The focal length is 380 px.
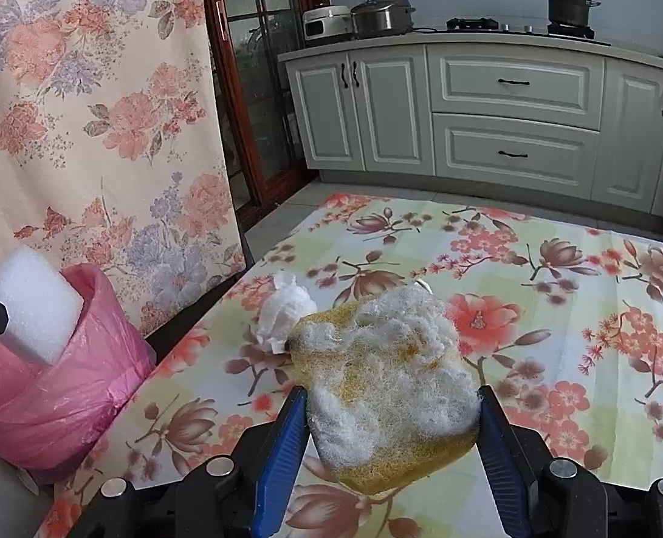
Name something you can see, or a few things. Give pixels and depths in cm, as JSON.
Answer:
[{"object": "crumpled tissue", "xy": [285, 313], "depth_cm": 28.5}, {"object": "worn yellow sponge", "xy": [389, 383], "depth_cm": 11.0}, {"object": "floral table", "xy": [662, 389], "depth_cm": 18.3}]

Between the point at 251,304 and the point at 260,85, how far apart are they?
198.4 centimetres

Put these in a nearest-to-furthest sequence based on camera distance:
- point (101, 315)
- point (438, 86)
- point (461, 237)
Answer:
1. point (101, 315)
2. point (461, 237)
3. point (438, 86)

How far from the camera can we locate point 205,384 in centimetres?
30.0

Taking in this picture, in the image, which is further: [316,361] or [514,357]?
[514,357]

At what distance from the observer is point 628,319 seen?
0.243m

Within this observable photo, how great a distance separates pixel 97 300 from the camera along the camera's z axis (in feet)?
1.033

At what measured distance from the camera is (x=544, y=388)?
8.64 inches

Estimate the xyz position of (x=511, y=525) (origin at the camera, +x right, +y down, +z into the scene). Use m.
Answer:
(0.037, 0.056, 0.061)

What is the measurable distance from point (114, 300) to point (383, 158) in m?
1.642

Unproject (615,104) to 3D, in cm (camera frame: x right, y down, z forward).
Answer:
(104.4, -67.9, 103.2)

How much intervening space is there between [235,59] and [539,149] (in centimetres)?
151.1

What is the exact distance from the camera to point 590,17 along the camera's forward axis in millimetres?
1181

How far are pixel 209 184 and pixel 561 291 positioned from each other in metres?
0.626

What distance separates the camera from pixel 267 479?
0.073m

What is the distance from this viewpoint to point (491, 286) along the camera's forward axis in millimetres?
315

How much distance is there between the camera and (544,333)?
25.7 centimetres

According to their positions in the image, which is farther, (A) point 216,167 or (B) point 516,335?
(A) point 216,167
